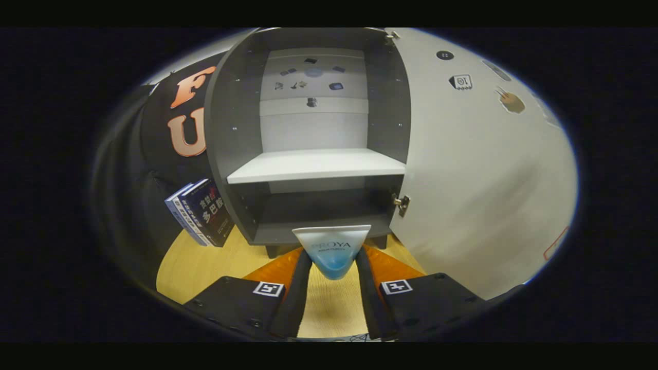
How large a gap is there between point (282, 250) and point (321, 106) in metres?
0.526

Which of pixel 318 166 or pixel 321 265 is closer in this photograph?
pixel 321 265

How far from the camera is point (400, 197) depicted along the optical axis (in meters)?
0.373

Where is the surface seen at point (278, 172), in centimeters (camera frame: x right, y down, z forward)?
(-10.4, -4.2, 30.6)

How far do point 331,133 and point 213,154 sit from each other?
16.01 inches

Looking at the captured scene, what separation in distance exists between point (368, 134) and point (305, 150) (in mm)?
230

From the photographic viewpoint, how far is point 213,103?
18.9cm

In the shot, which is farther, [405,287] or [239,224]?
[239,224]

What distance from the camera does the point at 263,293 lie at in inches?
2.51

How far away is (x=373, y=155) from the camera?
0.452 meters

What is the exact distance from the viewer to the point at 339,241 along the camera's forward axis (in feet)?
0.401

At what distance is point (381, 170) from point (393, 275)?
0.274 m

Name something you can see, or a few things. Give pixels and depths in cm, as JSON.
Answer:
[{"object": "white shelf", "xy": [316, 164], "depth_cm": 35.5}, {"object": "cosmetic tube", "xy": [332, 250], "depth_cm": 12.3}, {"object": "open cabinet", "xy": [231, 128], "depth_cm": 28.1}]

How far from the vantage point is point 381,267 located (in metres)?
0.100

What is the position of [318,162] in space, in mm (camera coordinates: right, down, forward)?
(-33, -76, 375)

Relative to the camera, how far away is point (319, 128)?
1.748ft

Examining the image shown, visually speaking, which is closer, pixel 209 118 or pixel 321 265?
pixel 321 265

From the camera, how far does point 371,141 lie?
1.759 feet
